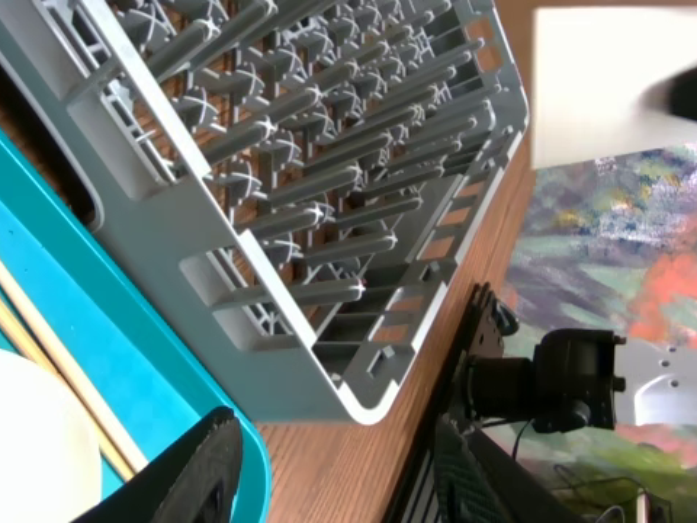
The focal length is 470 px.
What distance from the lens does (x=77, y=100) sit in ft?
0.667

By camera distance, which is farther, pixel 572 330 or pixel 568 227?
pixel 568 227

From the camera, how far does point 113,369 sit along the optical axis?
25.1 cm

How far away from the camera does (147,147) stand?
21.5 cm

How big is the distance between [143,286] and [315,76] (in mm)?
225

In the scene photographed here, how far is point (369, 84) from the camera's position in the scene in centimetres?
44.8

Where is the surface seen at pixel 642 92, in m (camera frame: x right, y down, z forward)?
(0.127, -0.073, 0.204)

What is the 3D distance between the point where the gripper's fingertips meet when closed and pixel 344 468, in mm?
317

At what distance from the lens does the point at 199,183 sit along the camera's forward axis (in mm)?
197

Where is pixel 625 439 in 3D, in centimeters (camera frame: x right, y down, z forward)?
(72.8, 46.9, 124.4)

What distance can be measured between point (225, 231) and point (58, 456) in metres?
0.113

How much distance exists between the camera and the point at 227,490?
0.085 m

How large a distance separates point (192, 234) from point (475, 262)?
47.4cm

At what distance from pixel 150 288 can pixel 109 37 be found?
130 mm

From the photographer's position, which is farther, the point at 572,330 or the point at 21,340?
the point at 572,330

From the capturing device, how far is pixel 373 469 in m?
0.410

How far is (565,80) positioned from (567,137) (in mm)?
25

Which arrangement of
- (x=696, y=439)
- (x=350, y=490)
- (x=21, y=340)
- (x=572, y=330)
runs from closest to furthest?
(x=21, y=340), (x=350, y=490), (x=572, y=330), (x=696, y=439)

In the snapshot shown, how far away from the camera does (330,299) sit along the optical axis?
291mm

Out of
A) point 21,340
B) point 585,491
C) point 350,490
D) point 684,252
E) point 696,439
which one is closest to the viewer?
point 21,340

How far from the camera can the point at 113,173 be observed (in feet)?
0.711

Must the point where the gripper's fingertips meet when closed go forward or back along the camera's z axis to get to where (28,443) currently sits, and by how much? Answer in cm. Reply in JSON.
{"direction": "forward", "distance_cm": 8.3}

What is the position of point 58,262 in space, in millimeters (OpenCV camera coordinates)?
(-149, 0, 238)

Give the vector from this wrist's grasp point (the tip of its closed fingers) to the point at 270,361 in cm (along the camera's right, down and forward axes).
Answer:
(-3.9, 1.9, 15.4)

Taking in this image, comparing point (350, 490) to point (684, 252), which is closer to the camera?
point (350, 490)

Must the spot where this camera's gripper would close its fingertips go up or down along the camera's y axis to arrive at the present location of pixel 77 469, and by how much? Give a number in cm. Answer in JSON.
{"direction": "down", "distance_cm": 5.1}

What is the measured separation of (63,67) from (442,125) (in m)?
0.397
